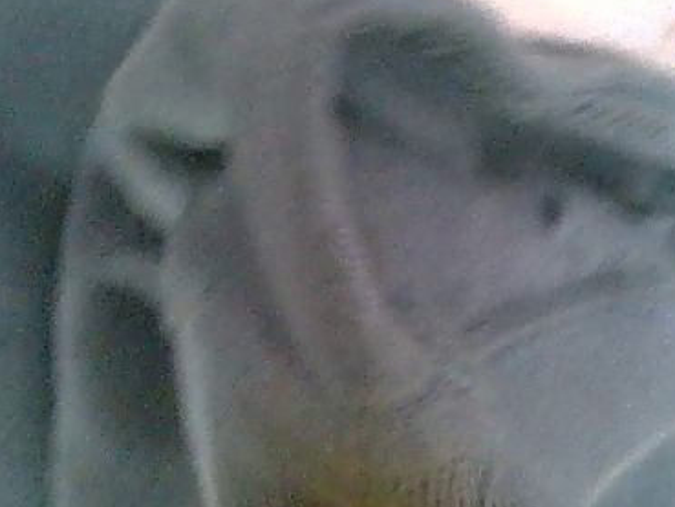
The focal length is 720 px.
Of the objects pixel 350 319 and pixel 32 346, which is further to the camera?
pixel 32 346

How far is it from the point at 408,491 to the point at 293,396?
0.65 inches

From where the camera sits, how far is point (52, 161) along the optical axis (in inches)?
4.06

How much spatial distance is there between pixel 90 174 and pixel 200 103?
2.2 centimetres

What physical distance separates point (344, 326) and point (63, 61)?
57mm

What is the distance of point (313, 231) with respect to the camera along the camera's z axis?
8.4 centimetres

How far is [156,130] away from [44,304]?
30 mm

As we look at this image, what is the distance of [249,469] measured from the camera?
8.4 centimetres

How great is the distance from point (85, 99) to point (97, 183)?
0.01 meters

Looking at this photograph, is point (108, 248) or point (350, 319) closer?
point (350, 319)

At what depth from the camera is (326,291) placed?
0.08 meters

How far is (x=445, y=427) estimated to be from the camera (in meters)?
0.08

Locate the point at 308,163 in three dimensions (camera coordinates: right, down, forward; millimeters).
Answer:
(-3, -11, 86)

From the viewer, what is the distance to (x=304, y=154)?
8.6 centimetres

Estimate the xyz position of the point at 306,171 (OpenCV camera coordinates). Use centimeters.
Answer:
(-0.4, -1.0, 8.5)

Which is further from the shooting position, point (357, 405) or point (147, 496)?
point (147, 496)

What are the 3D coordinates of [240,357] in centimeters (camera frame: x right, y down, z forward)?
(-1.1, 1.2, 8.4)

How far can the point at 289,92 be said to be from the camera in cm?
8.8

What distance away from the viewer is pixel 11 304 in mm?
102

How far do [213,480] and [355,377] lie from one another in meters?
0.02

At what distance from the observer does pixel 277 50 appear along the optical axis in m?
0.09
